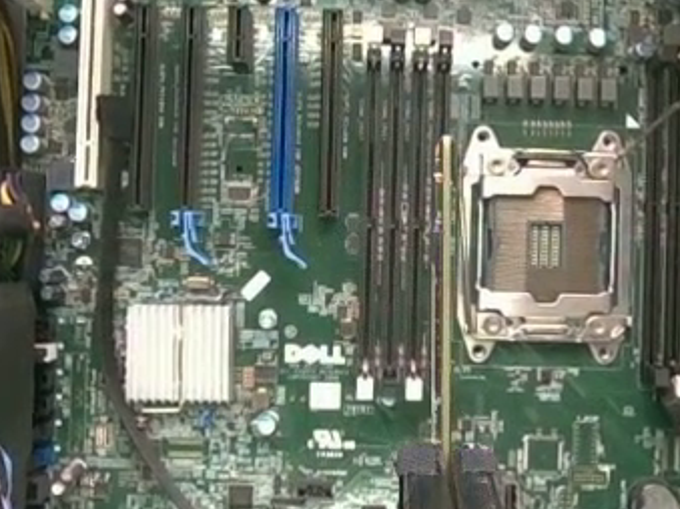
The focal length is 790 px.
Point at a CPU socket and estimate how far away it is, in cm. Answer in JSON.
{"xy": [544, 265], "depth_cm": 34.8}
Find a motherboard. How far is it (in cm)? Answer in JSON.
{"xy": [476, 265], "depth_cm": 34.7}
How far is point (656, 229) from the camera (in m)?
0.350
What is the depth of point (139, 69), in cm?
34.1
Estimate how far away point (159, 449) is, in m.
0.344
